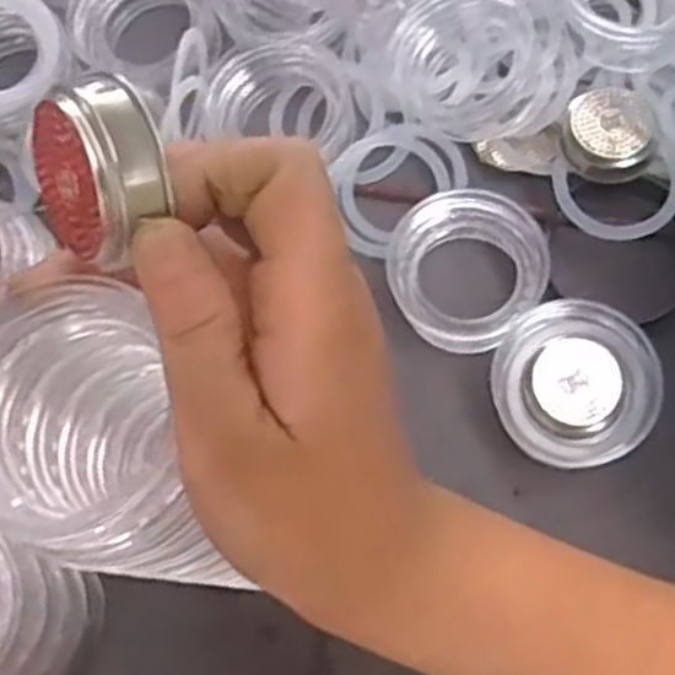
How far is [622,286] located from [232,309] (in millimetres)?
273

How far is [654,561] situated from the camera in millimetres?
391

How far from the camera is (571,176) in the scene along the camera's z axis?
421mm

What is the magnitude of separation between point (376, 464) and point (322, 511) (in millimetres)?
16

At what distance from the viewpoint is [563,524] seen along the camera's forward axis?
0.399 m

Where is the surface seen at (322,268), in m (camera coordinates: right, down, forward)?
(-0.003, -0.015, 0.207)

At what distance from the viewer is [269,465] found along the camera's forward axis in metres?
0.208

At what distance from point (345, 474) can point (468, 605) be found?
0.147ft

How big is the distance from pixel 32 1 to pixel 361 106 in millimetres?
161

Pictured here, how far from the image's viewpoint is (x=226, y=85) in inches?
17.74

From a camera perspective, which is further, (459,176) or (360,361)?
(459,176)

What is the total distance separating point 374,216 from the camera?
1.481 feet

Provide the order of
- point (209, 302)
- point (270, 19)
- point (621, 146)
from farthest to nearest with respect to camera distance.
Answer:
point (270, 19)
point (621, 146)
point (209, 302)

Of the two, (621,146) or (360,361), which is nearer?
(360,361)

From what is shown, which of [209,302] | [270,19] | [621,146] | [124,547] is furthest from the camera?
[270,19]

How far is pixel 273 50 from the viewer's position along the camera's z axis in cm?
45.4

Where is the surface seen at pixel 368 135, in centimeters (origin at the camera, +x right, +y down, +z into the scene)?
(1.6, -9.7, 46.1)

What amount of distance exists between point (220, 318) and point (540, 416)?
0.217m

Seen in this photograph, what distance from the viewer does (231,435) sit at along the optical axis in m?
0.207

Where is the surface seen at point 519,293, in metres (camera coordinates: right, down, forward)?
(0.081, -0.019, 0.417)

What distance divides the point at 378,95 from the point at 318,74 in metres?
0.031

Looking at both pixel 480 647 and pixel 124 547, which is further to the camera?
pixel 124 547

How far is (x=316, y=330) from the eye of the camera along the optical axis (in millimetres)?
207
